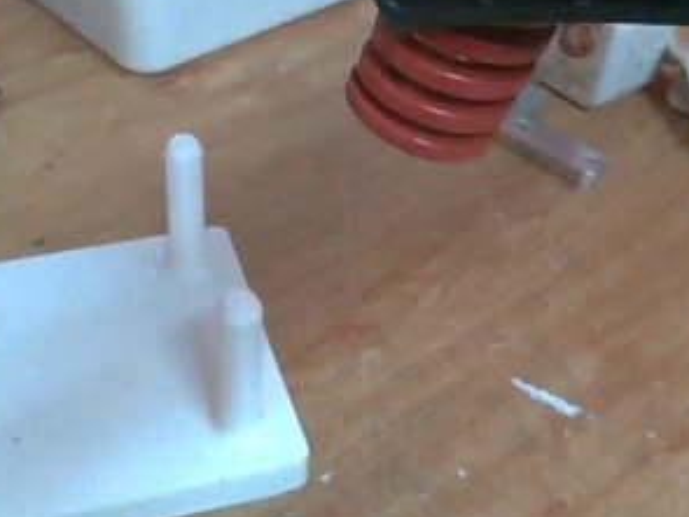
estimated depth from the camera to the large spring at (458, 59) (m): 0.146
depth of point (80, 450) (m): 0.294
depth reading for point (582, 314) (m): 0.379
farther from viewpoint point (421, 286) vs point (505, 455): point (421, 286)
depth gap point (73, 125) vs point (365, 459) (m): 0.129
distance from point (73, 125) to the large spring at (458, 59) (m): 0.339
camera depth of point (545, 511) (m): 0.309
